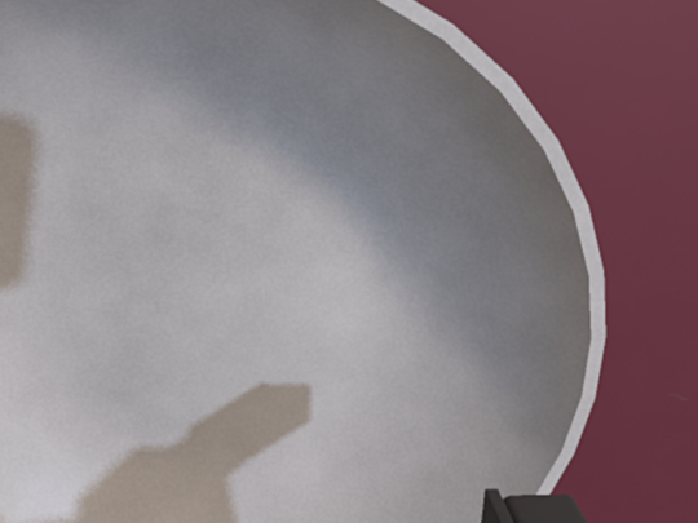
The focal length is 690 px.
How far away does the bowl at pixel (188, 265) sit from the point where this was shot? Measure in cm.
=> 16.8 centimeters
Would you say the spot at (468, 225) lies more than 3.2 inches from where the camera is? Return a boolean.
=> true
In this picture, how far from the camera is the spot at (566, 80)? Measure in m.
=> 0.166 meters
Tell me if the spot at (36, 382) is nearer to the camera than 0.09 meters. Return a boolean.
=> false
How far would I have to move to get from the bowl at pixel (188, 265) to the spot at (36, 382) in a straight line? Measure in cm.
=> 5.3 centimeters
